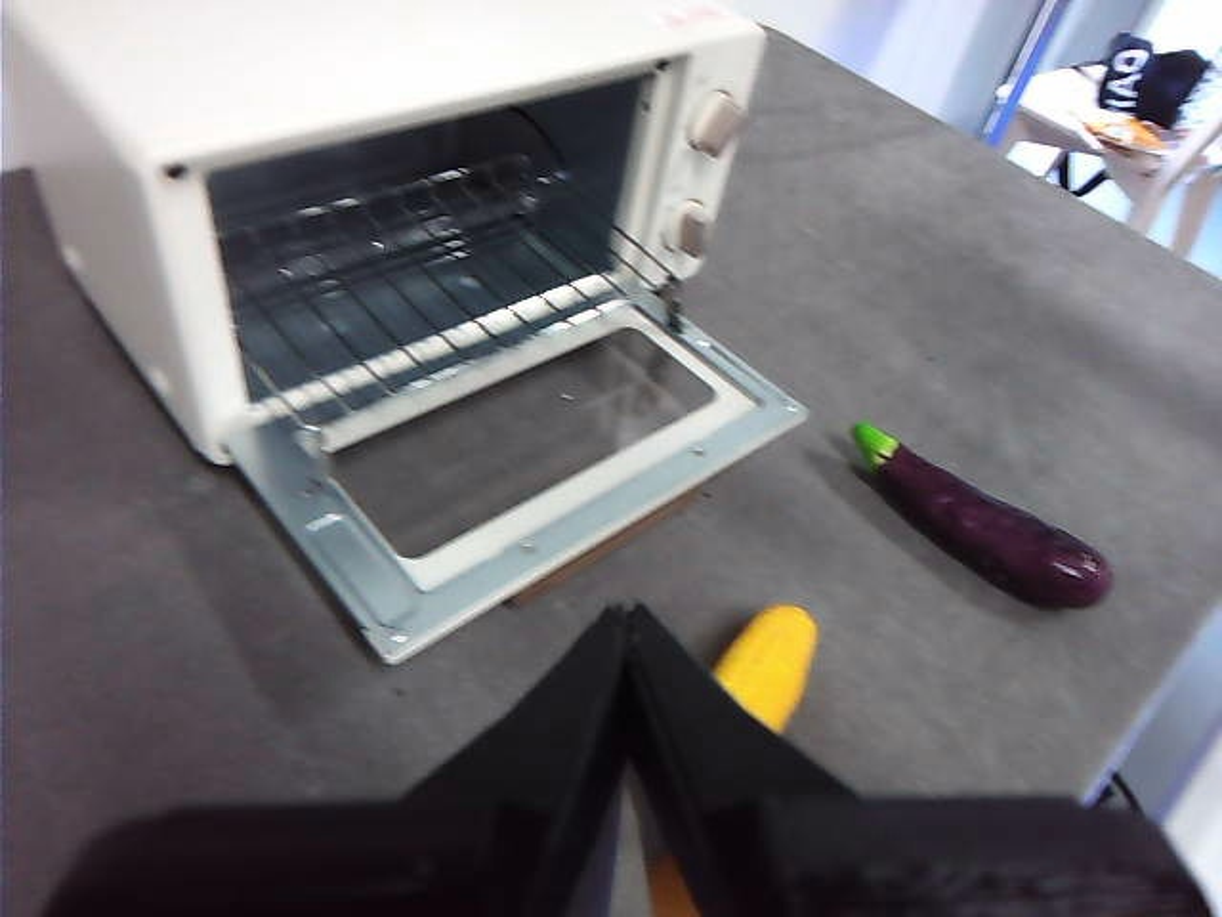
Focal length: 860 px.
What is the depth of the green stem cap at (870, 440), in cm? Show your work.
Physical size: about 3.0 cm
Edge pixels: (855, 426), (889, 459)
Apparent size = sqrt((889 - 855)^2 + (459 - 426)^2) = 47 px
Depth = focal length * physical size / apparent size = 860 * 3.0 / 47 = 54.9 cm
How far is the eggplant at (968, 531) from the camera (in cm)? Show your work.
Physical size: about 4.1 cm
Edge pixels: (954, 556), (988, 496)
Apparent size = sqrt((988 - 954)^2 + (556 - 496)^2) = 69 px
Depth = focal length * physical size / apparent size = 860 * 4.1 / 69 = 51.1 cm
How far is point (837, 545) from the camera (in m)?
0.52
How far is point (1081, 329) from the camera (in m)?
0.73
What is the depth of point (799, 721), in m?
0.44
